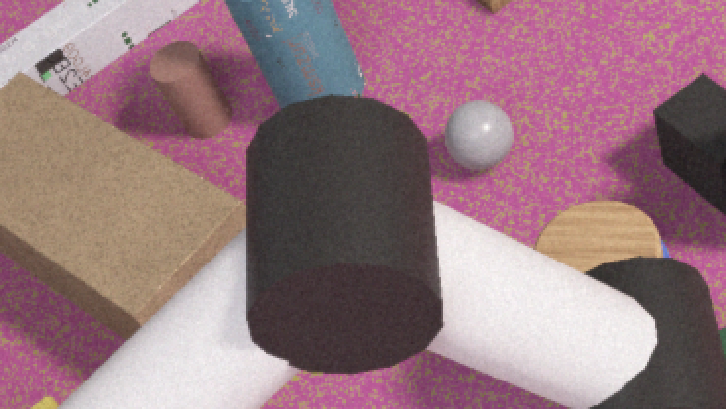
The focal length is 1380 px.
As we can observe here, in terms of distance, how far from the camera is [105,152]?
87.8 centimetres

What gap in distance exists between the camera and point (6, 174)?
89.3 cm

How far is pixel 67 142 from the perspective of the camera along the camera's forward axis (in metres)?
0.894

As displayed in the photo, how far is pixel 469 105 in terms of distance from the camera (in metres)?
0.866

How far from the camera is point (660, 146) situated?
0.834 metres

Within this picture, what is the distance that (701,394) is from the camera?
54.3cm

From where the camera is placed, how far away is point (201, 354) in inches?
19.48
